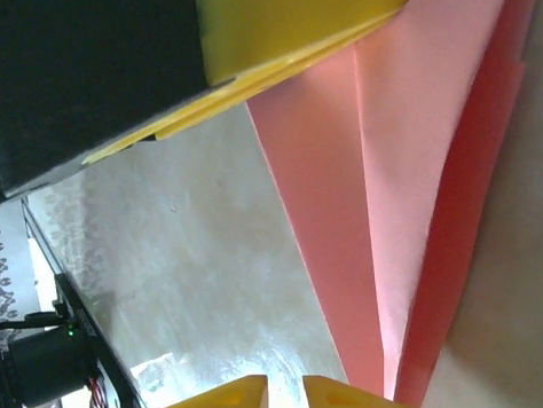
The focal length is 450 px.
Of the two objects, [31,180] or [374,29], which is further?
[374,29]

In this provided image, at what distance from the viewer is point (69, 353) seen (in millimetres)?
391

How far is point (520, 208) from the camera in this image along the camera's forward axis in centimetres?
7.9

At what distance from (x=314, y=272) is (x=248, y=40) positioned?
0.084 meters

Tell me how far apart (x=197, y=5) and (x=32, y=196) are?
56.9 centimetres

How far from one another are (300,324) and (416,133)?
7.5cm

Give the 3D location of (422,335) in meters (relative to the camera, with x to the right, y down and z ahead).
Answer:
(0.034, 0.030, 0.099)

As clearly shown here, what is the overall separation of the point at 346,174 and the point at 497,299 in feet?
0.149

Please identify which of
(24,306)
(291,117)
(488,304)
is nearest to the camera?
(488,304)

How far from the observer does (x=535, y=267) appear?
0.079m

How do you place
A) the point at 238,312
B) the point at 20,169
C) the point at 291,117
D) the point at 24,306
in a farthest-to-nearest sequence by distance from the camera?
the point at 24,306 → the point at 238,312 → the point at 291,117 → the point at 20,169

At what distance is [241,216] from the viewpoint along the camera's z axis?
6.27 inches

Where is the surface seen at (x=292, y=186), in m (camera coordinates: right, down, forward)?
(0.006, -0.005, 0.131)

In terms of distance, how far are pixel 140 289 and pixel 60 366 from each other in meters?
0.176

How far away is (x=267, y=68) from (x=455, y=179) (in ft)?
0.151

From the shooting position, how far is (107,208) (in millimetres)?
296

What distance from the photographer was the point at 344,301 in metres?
0.120

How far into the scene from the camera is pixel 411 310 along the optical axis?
0.100 meters

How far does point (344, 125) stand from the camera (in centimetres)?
11.0

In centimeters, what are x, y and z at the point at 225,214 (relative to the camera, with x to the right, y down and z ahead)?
(-1.7, 0.4, 16.8)

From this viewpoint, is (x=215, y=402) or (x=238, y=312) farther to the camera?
(x=238, y=312)

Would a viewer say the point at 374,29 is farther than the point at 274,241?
No

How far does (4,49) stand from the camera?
0.188ft
